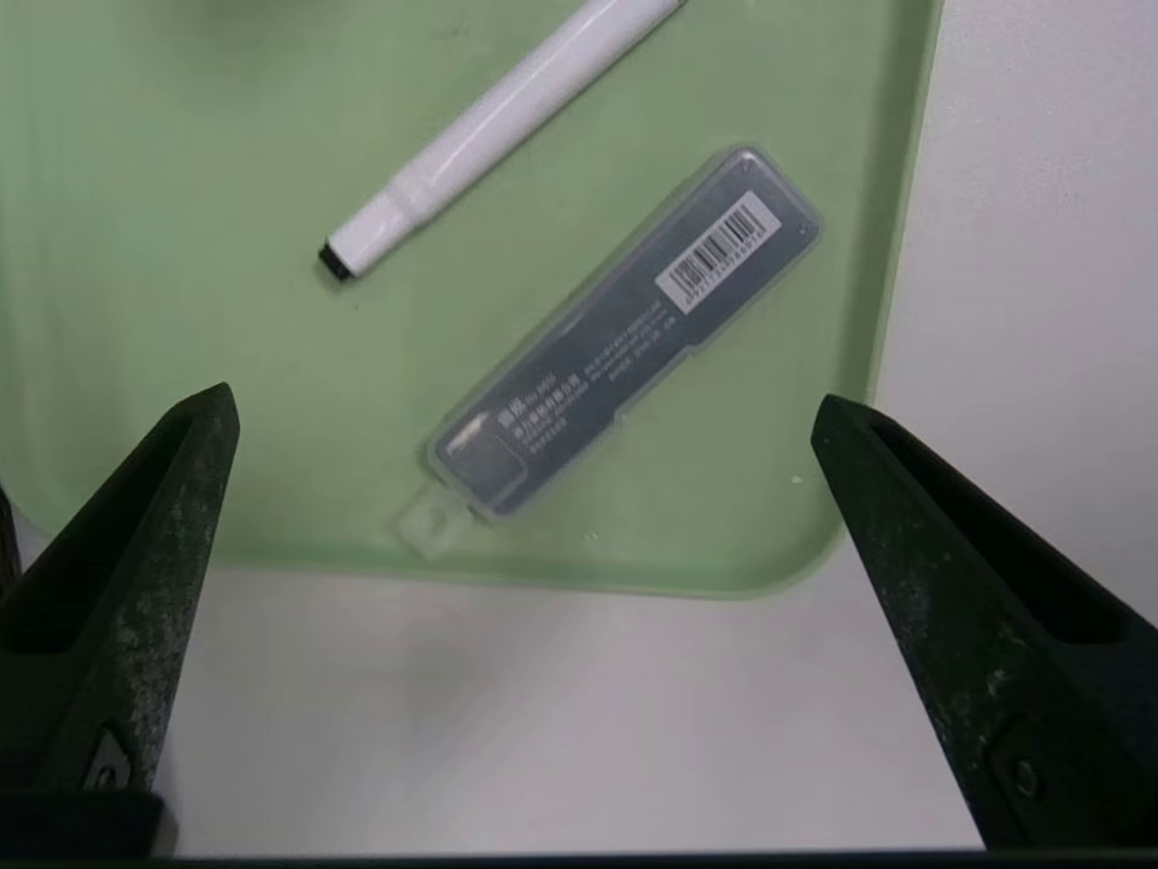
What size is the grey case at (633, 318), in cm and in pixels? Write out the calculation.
Physical span ~ 12.7 cm
Edges: (449, 487), (787, 178)
Span in pixels = sqrt((787 - 449)**2 + (487 - 178)**2) = 458 px
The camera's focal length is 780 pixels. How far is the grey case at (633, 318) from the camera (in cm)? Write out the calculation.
Depth = focal length * physical span / span in pixels = 780 * 12.7 / 458 = 21.6 cm
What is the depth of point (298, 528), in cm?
26.2
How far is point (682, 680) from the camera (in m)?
0.263
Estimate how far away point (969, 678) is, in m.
0.086
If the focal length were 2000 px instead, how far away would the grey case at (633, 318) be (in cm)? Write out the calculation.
Depth = focal length * physical span / span in pixels = 2000 * 12.7 / 458 = 55.5 cm
